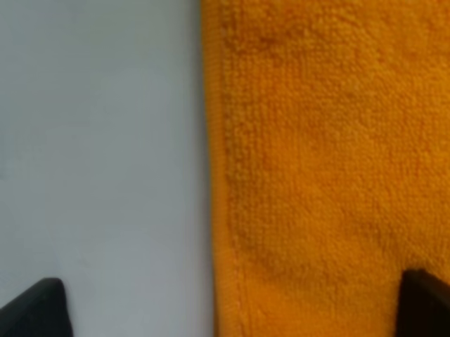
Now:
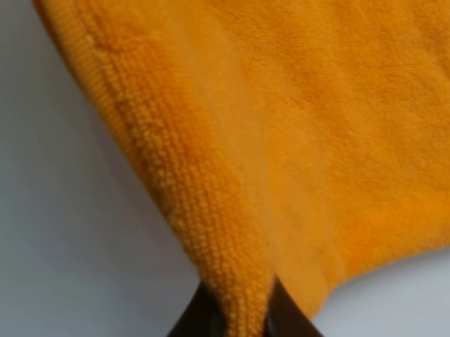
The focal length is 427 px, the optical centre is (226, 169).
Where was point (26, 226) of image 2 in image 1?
[103, 244]
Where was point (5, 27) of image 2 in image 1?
out of view
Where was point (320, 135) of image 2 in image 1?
out of view
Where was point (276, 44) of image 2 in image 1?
out of view
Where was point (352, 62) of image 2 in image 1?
out of view
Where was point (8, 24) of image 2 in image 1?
out of view
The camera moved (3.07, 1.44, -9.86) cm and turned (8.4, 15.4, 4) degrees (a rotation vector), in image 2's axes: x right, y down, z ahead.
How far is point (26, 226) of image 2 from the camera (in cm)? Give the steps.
Match in image 1: (103, 244)
Lens distortion: small
Corrected for the turn = (103, 244) rotated by (-8.4, -15.4, -4) degrees = (-35, 340)
Shift in y = 340 − 226 = 114 px
Pixels from centre = 340 − 169 = 171 px
Depth = (focal length × move down − pixels from centre × move ahead) / shift = (427 × 1.44 − 171 × (-9.86)) / 114 = (614.88 − (-1686.06)) / 114 = 2300.94 / 114 = 20.2 cm
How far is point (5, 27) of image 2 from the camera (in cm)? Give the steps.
Match in image 1: out of view, so can't triangulate
Depth ≈ 18.5 cm
